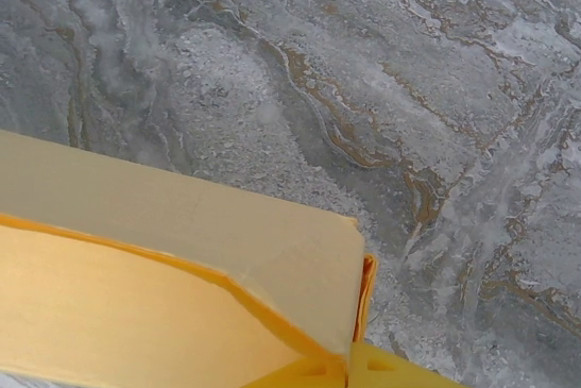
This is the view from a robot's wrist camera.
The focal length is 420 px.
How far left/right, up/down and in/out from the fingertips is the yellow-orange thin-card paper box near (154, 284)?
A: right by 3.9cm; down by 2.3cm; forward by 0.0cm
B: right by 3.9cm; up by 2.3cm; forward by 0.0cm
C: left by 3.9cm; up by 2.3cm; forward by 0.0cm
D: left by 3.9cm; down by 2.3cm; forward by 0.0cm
C
